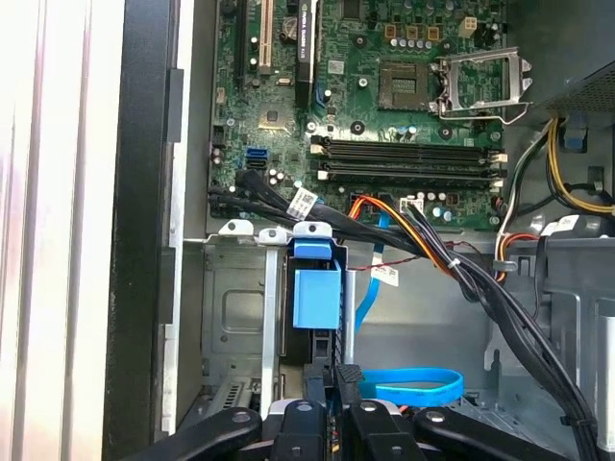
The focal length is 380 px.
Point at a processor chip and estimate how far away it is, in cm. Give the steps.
Pixel: (402, 91)
Edge pixels: (380, 85), (427, 85)
Span in the image = 427 - 380 = 47 px
Real span ≈ 4.0 cm
Distance = focal length * real span / span in the image = 380 * 4.0 / 47 = 32.3 cm
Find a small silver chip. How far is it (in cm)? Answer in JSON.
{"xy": [336, 66], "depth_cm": 31.9}
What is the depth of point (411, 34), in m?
0.318
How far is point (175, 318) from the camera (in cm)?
15.9
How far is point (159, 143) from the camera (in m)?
0.154
